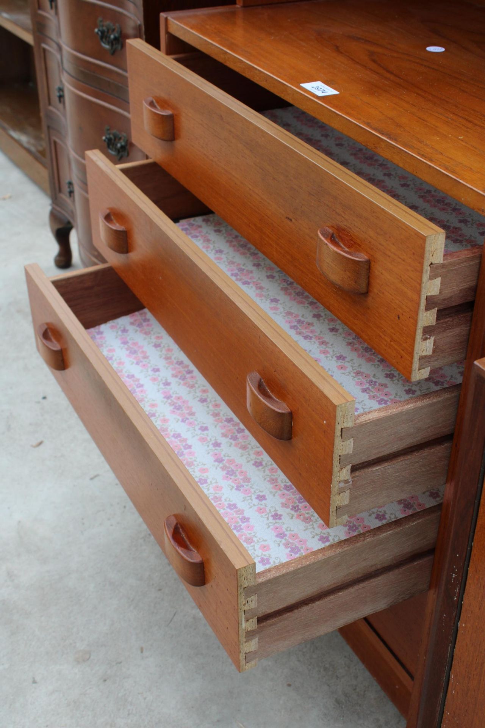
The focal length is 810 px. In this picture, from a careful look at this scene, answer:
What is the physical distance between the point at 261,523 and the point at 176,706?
0.39 m

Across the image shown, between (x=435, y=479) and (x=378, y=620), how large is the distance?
402 mm

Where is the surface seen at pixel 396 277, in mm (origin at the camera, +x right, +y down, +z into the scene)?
(135, -76, 712)

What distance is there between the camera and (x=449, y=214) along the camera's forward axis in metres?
0.97

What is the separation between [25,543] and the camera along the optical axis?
4.64 feet

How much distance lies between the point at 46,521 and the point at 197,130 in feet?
2.55

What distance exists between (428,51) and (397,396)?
44 cm

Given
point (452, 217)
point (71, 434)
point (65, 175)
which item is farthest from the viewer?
point (65, 175)

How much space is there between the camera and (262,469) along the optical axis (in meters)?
1.02

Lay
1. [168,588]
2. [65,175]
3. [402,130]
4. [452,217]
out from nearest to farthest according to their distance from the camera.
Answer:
1. [402,130]
2. [452,217]
3. [168,588]
4. [65,175]

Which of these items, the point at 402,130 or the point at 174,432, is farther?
the point at 174,432

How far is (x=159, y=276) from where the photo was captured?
1.06 meters

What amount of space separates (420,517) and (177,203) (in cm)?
68

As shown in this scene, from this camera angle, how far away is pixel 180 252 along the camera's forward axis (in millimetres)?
962

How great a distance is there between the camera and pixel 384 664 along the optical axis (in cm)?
117

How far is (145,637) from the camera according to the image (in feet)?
4.14

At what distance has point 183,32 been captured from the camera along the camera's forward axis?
110 centimetres

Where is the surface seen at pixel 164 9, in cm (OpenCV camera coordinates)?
(-13, -60, 138)

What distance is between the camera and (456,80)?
91cm

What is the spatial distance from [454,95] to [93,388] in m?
0.56

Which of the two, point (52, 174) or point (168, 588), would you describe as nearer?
point (168, 588)

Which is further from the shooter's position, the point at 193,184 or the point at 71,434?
the point at 71,434

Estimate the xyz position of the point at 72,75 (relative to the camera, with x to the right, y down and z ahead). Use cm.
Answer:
(-35, -59, 165)
